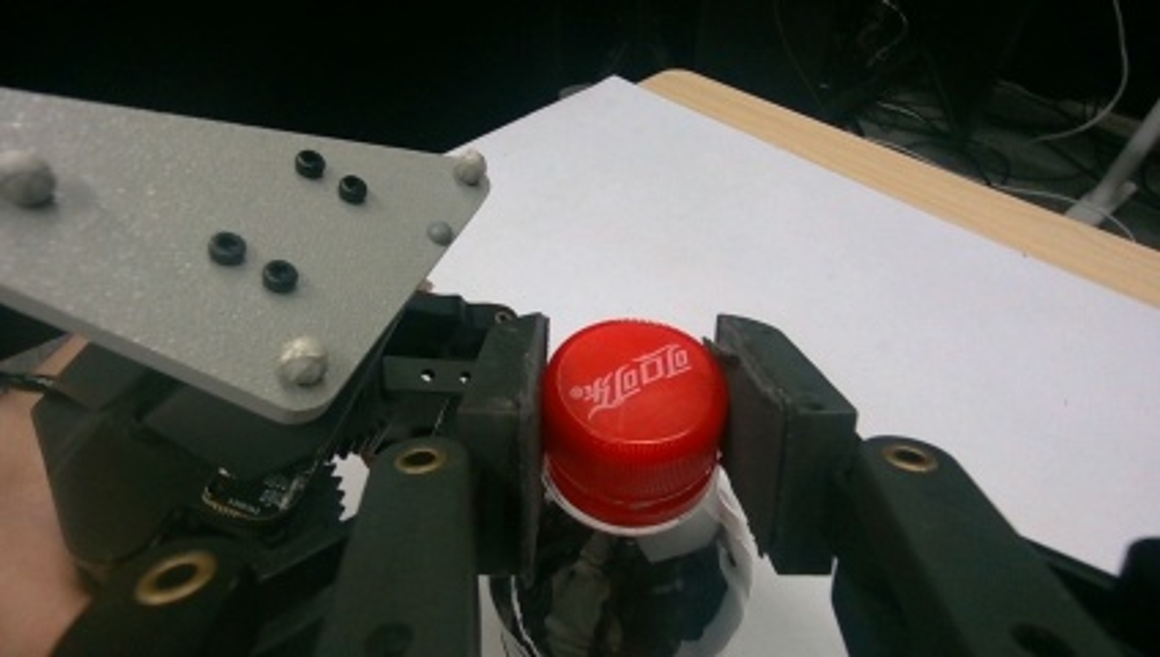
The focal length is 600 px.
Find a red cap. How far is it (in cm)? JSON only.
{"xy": [633, 381], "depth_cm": 10.4}
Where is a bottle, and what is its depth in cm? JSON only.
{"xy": [638, 589], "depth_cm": 11.5}
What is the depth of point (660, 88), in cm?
62.4
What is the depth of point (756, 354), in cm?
10.3
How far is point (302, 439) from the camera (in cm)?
8.8
